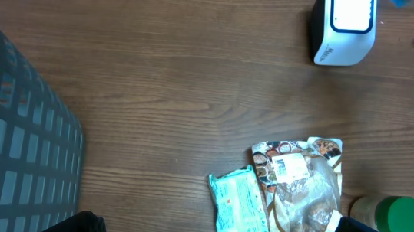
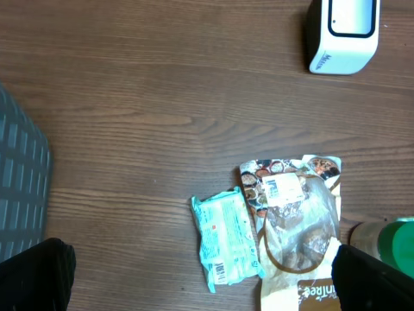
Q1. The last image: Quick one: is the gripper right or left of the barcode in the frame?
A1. left

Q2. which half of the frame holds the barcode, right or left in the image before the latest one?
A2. right

